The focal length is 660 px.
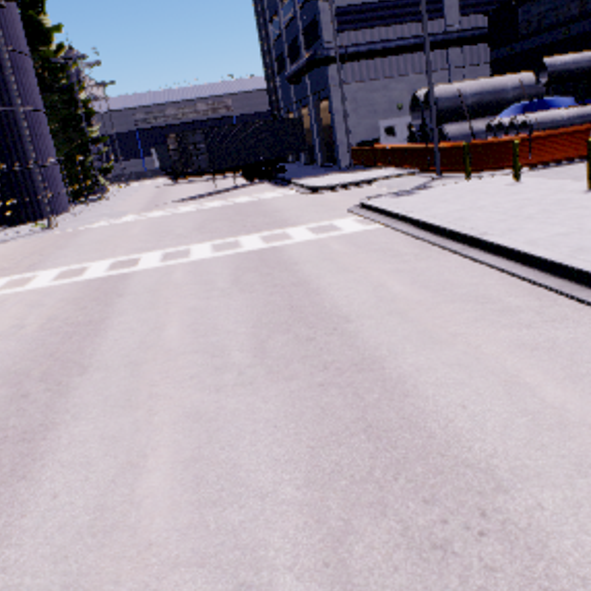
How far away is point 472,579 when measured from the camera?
12.4ft

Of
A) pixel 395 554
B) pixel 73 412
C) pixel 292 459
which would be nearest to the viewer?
pixel 395 554

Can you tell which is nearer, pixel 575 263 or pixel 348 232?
pixel 575 263

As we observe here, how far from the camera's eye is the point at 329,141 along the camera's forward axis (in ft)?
160

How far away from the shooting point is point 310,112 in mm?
50917

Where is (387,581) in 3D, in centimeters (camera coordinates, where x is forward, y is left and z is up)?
(389, -57, -175)

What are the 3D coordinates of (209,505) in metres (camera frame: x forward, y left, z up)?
(5.13, 0.66, -1.66)

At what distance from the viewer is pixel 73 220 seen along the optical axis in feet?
117

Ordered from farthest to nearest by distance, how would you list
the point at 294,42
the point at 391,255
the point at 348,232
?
the point at 294,42
the point at 348,232
the point at 391,255

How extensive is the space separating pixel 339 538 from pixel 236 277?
32.5ft

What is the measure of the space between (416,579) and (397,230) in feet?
43.5

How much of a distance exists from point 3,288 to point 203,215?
38.4 ft

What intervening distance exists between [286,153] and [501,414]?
136 ft

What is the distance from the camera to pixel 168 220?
2879 cm

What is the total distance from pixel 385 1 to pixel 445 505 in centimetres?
4305

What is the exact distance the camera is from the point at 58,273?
18.5 m

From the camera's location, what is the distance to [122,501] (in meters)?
5.43

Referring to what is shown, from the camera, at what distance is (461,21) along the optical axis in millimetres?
43466

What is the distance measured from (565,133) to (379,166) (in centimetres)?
1358

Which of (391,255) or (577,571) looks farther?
(391,255)

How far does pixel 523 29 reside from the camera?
37.1 meters

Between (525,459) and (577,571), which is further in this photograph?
(525,459)

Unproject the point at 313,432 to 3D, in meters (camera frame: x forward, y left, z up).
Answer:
(6.10, -0.18, -1.30)
